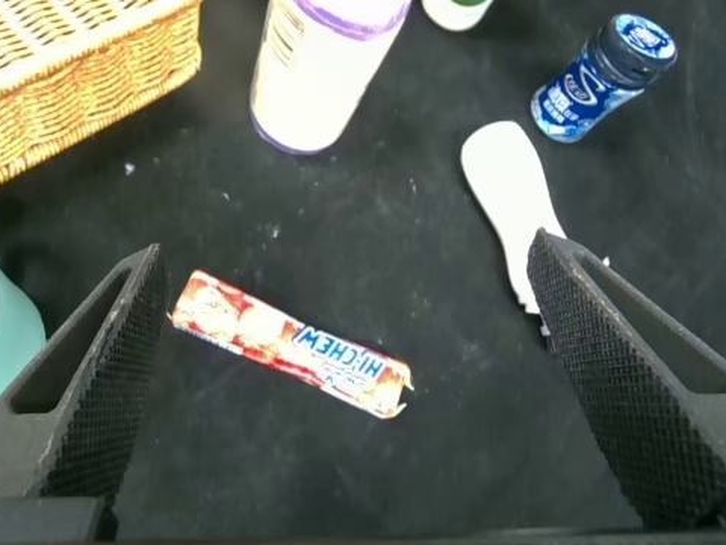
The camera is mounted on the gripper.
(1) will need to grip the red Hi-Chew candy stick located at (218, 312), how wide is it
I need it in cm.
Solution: 2.7 cm
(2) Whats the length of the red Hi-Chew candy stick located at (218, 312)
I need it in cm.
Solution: It's 12.3 cm long.
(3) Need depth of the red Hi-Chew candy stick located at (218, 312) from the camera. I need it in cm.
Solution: It's 24.8 cm away.
